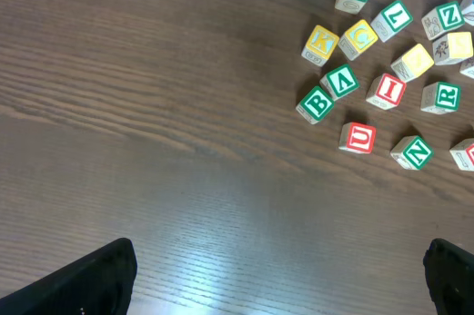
If only the right half of the picture were kept, would the cube located at (323, 41) be cropped out?
no

If the gripper moved sideways into the cube located at (323, 41), which side of the gripper, left or right, would trail behind the contact, as the camera sees it?
left

